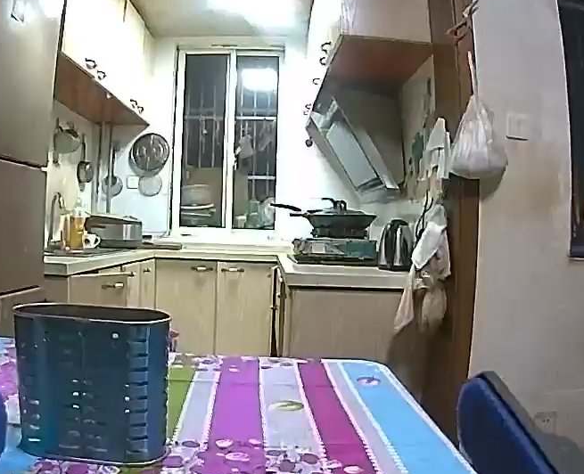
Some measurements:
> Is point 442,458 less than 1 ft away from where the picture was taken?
no
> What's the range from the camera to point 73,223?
approx. 10.2 ft
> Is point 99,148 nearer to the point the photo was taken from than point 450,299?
no
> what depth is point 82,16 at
approx. 7.4 ft
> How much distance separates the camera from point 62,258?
approx. 6.7 ft
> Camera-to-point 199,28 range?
approx. 11.9 ft
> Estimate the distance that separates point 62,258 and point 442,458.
approx. 6.2 ft
